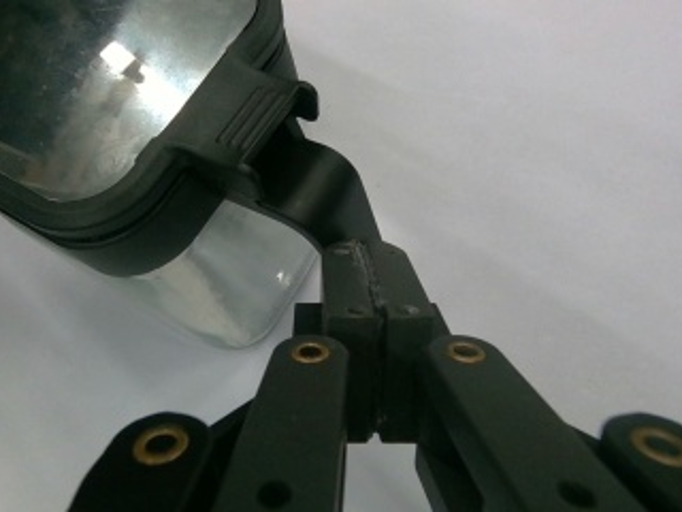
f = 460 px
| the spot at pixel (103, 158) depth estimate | 3.7 inches. |
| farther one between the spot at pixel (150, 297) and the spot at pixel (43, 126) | The spot at pixel (150, 297). |
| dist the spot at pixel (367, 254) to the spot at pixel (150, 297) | 4.6 inches. |
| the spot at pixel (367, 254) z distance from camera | 3.7 inches. |
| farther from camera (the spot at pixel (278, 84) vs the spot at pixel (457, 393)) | The spot at pixel (278, 84). |
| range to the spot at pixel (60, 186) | 3.6 inches. |
